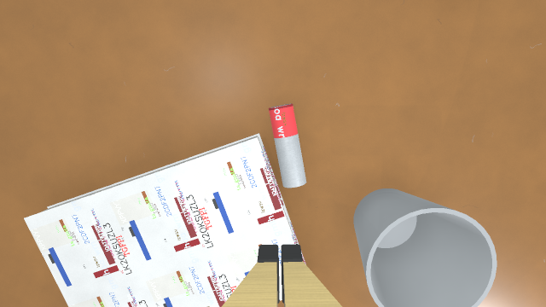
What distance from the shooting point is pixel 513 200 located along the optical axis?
296mm

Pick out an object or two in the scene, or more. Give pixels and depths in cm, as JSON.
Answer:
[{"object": "book", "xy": [167, 232], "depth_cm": 27.3}, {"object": "battery", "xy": [287, 145], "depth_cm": 26.7}, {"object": "cup", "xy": [422, 252], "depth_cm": 27.6}]

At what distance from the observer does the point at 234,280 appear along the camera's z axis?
0.280m

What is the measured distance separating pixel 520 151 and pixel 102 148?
0.376 meters

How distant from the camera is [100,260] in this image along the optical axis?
10.94 inches

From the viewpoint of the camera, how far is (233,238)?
0.273 meters

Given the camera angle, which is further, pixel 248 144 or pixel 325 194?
pixel 325 194

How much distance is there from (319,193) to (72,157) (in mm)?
227

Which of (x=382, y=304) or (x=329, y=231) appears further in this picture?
(x=329, y=231)

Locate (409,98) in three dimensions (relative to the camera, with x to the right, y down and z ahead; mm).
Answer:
(119, -48, 280)

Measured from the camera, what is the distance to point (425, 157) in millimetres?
289

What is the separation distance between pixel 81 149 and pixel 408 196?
284 millimetres

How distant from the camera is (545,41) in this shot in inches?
10.68

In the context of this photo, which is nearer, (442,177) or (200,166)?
(200,166)

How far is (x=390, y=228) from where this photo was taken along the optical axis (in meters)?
0.207

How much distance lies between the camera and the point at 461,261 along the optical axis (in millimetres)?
238

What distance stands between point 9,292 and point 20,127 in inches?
6.57

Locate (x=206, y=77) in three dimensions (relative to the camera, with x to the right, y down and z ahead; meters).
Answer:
(-0.058, -0.066, 0.278)
